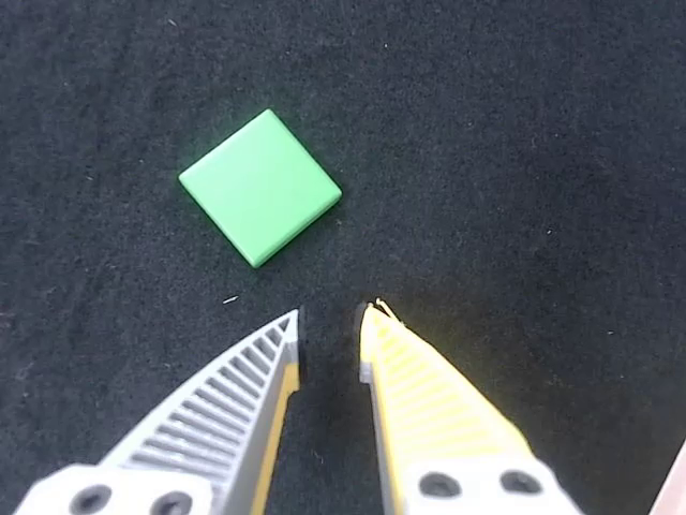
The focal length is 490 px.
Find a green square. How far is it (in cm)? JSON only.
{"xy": [262, 185], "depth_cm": 14.0}
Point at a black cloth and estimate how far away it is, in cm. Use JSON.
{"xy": [558, 160], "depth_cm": 15.8}
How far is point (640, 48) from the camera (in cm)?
16.6
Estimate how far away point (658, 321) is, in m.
0.154
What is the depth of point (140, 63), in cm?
14.9
